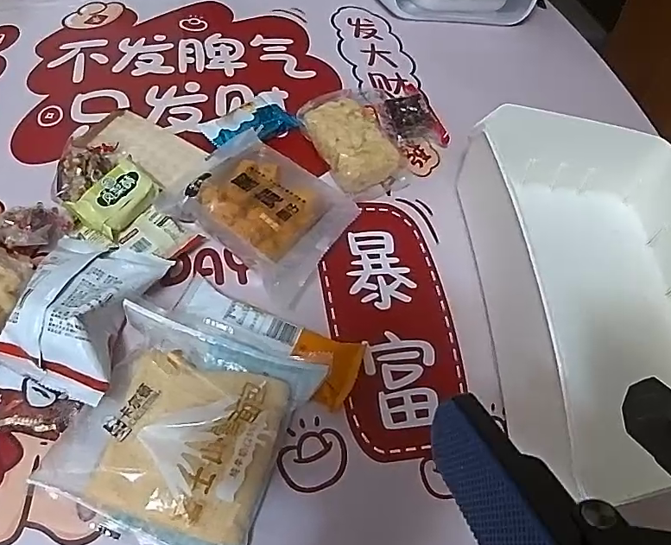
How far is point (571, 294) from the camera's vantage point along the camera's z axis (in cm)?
43.5

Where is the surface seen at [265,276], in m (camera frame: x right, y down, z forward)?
(-0.047, 0.003, 0.360)

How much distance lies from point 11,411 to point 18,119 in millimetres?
294

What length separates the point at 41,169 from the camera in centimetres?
39.3

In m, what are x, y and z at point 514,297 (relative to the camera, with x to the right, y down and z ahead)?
(0.126, 0.018, 0.357)

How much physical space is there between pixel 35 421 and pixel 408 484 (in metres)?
0.236

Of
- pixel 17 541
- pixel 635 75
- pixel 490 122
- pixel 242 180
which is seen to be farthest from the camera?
pixel 635 75

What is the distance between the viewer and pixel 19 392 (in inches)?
10.97

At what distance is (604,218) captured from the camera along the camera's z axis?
1.629 feet

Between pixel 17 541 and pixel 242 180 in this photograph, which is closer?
pixel 17 541

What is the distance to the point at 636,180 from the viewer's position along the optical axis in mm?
495

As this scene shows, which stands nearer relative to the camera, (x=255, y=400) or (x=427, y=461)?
(x=255, y=400)

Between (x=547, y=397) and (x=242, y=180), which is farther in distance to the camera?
(x=242, y=180)

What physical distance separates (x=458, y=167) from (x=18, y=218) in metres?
0.384

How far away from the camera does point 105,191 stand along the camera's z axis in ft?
1.158

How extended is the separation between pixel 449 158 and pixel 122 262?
318 millimetres

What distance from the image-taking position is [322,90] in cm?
51.7

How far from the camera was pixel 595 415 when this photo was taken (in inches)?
14.81

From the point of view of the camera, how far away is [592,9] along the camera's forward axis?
8.436ft

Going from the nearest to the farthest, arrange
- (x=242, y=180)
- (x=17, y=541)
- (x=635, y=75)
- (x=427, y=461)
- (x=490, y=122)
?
(x=17, y=541), (x=427, y=461), (x=242, y=180), (x=490, y=122), (x=635, y=75)

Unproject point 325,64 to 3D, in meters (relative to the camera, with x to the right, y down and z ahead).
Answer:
(-0.004, -0.222, 0.544)

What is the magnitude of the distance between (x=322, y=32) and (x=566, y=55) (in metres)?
0.376

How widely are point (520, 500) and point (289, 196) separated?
1.039 ft
